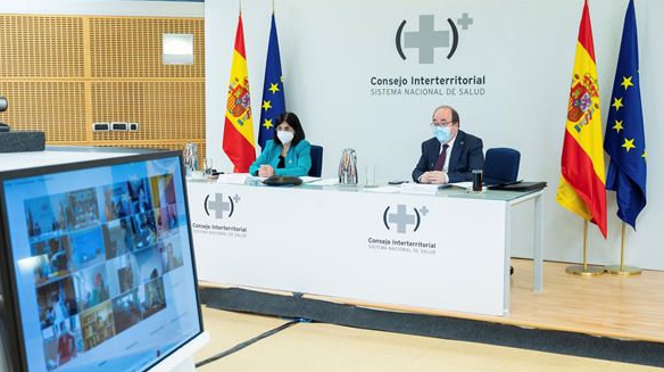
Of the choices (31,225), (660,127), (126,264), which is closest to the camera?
(31,225)

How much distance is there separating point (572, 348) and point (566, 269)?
1.74 m

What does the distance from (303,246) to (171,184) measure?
146 inches

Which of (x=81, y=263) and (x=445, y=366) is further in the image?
(x=445, y=366)

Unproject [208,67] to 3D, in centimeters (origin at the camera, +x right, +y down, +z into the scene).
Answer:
(-122, -117, 829)

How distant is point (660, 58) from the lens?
20.6ft

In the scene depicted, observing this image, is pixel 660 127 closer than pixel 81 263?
No

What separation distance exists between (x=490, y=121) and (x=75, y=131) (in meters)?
4.36

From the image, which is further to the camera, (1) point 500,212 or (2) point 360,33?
(2) point 360,33

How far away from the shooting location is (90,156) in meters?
1.69

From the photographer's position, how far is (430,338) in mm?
5101

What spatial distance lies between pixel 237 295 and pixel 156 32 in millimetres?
3964

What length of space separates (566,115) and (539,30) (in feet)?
2.39

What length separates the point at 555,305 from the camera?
5.20 metres

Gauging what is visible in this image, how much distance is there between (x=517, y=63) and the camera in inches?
267

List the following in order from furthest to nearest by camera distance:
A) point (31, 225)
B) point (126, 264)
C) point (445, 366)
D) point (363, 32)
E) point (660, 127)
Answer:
point (363, 32) → point (660, 127) → point (445, 366) → point (126, 264) → point (31, 225)

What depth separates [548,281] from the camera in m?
5.95

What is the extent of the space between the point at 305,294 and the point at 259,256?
1.35ft

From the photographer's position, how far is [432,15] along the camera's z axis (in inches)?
280

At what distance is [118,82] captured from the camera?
871 cm

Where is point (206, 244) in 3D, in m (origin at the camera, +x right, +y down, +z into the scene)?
(-0.87, 0.40, 5.85)

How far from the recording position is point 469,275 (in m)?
4.93

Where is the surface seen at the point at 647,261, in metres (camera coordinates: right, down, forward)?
(2.42, 0.58, 6.46)
